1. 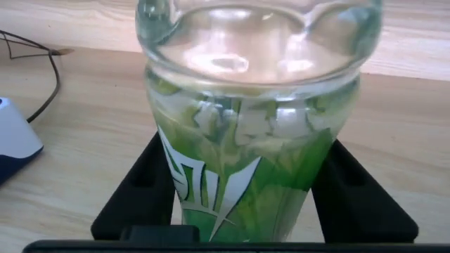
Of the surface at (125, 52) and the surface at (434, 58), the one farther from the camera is the surface at (125, 52).
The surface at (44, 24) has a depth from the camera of 53cm.
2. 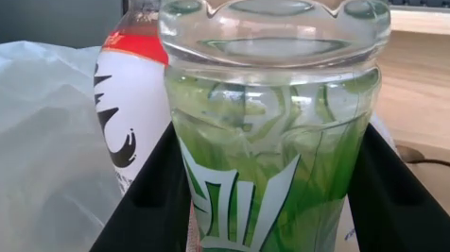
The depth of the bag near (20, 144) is 19cm.
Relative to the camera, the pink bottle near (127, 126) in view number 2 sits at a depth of 12cm.
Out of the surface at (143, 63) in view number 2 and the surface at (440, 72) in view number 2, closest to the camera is the surface at (143, 63) in view number 2.
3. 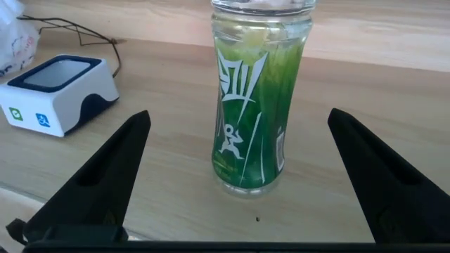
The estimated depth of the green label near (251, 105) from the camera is 15cm.
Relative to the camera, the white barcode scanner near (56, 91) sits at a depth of 27cm.
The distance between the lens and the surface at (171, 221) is 20cm.
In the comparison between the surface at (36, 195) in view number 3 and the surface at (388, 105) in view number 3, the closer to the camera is the surface at (36, 195) in view number 3.
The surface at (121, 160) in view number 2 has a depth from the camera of 13cm.
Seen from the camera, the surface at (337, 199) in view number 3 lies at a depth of 22cm.
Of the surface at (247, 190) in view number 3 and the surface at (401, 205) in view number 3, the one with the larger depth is the surface at (247, 190) in view number 3.
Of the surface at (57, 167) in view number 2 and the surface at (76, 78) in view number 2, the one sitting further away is the surface at (57, 167) in view number 2.
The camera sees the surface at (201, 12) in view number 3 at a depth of 56cm.
